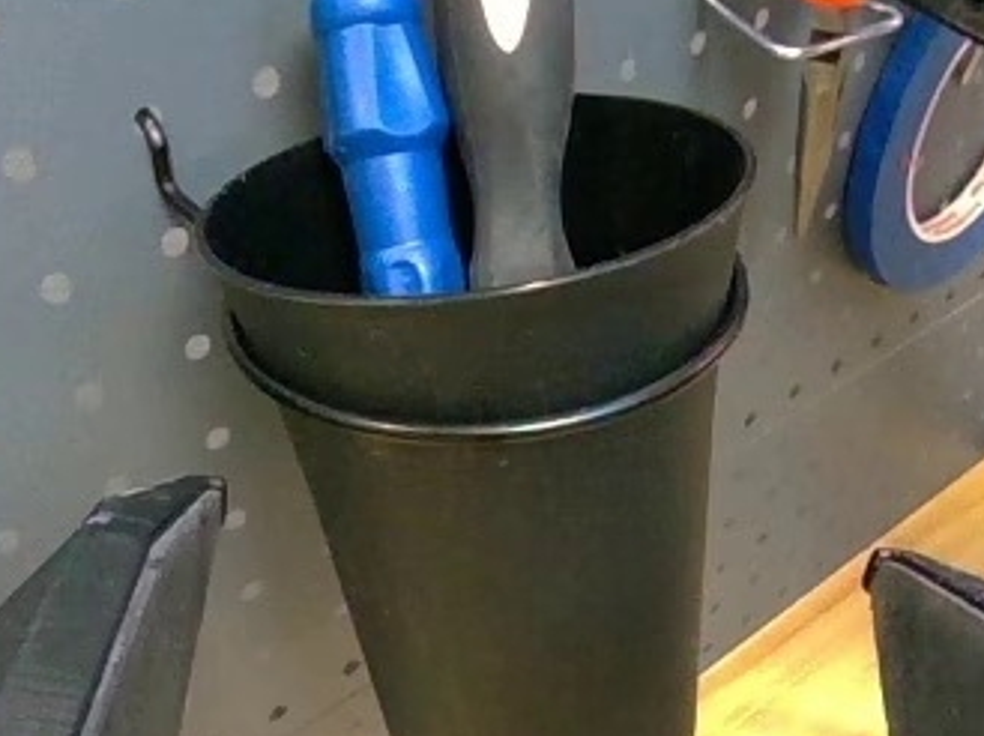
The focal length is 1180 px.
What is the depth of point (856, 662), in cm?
50.6
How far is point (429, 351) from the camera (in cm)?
16.5
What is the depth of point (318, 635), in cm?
30.6
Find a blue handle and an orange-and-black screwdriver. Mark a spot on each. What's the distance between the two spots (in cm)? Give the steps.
Blue handle: pixel (390, 109), depth ≈ 19.5 cm
Orange-and-black screwdriver: pixel (503, 28), depth ≈ 19.1 cm
Gap across the image ≈ 2.2 cm
Depth gap = 19.5 - 19.1 = 0.4 cm
Straight-line distance = √(gap across the image² + depth gap²) = √(2.2² + 0.4²) = 2.2 cm
